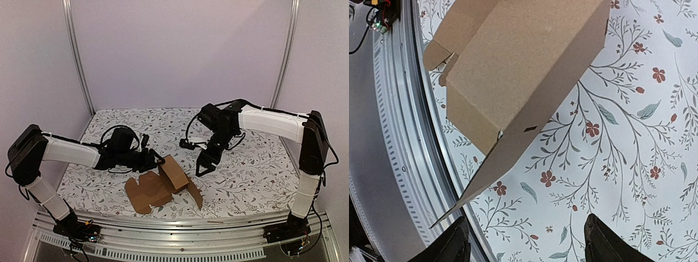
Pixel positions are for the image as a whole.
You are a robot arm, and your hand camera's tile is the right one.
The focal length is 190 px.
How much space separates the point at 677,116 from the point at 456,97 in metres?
0.212

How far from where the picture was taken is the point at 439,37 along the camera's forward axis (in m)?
0.235

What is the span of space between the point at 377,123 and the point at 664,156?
1.594 feet

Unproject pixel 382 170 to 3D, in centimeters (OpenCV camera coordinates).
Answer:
(-31.0, 8.8, 31.9)

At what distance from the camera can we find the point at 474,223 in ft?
0.808

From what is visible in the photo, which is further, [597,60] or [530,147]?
[530,147]

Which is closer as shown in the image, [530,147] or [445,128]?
[530,147]

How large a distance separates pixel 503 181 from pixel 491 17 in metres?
0.181

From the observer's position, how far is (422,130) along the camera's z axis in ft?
0.861

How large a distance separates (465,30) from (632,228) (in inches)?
12.93

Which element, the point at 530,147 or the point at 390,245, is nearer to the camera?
the point at 530,147

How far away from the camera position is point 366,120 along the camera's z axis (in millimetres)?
330

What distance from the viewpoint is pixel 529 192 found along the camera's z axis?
0.213 meters

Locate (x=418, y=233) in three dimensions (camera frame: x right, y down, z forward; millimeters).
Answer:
(-215, 212, 298)

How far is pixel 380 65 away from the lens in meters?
0.295

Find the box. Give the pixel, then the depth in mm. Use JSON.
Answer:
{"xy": [523, 60], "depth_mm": 97}

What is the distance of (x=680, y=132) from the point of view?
152 mm

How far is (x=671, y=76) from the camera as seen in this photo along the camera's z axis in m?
0.150
